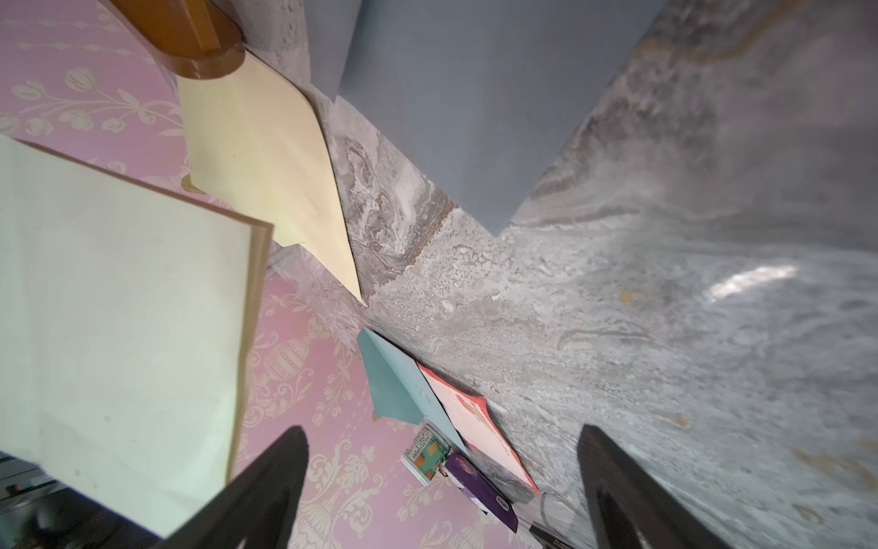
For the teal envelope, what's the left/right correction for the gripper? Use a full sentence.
The side offset from the fingertips to the teal envelope works out to 6.0 centimetres to the left.
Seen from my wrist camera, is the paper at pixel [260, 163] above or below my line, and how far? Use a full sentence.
To line the gripper up with the paper at pixel [260, 163] in its own frame, it must move 4.3 centimetres up.
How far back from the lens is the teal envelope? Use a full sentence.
The z-distance from the camera to the teal envelope is 49.7 centimetres.
